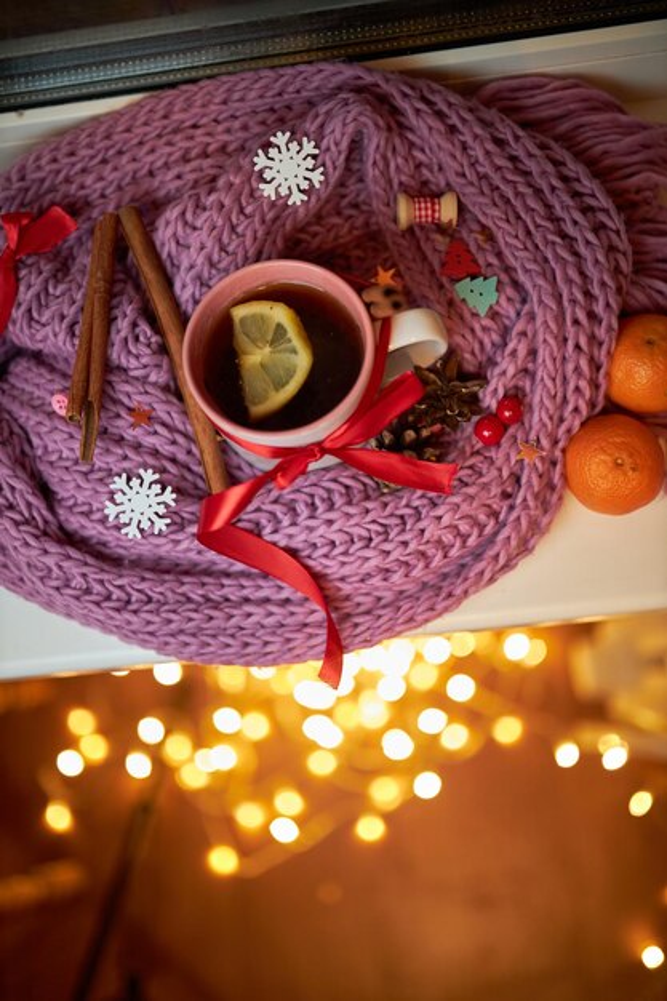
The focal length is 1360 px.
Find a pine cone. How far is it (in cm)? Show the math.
Position in the image: (432, 411)
Edge pixels: (400, 453), (458, 360)
Size in pixels = sqrt((458 - 400)^2 + (453 - 360)^2) = 110 px
True size ≈ 5.2 cm
Distance from the camera = focal length * true size / size in pixels = 1360 * 5.2 / 110 = 64.3 cm
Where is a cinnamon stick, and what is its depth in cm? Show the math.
Position in the image: (173, 339)
Edge pixels: (128, 205), (221, 490)
Size in pixels = sqrt((221 - 128)^2 + (490 - 205)^2) = 300 px
True size ≈ 14.4 cm
Distance from the camera = focal length * true size / size in pixels = 1360 * 14.4 / 300 = 65.3 cm
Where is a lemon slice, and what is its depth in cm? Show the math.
Position in the image: (269, 355)
Edge pixels: (266, 301), (274, 413)
Size in pixels = sqrt((274 - 266)^2 + (413 - 301)^2) = 112 px
True size ≈ 5.0 cm
Distance from the camera = focal length * true size / size in pixels = 1360 * 5.0 / 112 = 60.7 cm
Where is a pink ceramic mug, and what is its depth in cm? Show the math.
Position in the image: (256, 287)
Edge pixels: (186, 366), (442, 334)
Size in pixels = sqrt((442 - 186)^2 + (366 - 334)^2) = 258 px
True size ≈ 11.5 cm
Distance from the camera = focal length * true size / size in pixels = 1360 * 11.5 / 258 = 60.6 cm
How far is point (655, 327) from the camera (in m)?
0.649
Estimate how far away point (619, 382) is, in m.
0.648
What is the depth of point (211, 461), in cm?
64.4
